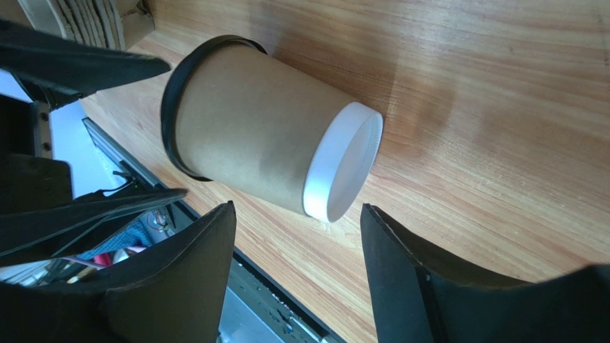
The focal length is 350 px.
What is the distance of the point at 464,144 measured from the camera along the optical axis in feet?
0.531

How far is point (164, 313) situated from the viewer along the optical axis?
0.073 m

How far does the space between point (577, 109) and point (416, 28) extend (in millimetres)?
68

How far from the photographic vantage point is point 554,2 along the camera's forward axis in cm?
11.4

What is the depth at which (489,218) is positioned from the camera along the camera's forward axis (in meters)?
0.173

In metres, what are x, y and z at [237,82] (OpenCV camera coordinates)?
(-0.033, -0.043, 0.165)

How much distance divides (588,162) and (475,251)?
0.252 feet

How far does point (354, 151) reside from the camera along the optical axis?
16.1 centimetres

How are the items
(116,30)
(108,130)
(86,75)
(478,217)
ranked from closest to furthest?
(478,217)
(86,75)
(116,30)
(108,130)

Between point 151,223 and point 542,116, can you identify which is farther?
point 151,223

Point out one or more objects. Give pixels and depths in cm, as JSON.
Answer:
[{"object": "cup", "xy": [258, 141], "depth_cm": 15.9}]

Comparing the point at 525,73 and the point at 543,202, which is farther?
the point at 543,202

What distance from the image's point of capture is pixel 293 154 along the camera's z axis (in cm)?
15.4

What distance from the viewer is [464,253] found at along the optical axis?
0.196 metres

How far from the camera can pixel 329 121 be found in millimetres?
154

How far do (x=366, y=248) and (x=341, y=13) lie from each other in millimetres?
116

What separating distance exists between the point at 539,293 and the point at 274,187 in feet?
0.423

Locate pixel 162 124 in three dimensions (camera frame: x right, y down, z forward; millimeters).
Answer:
(-72, -24, 173)
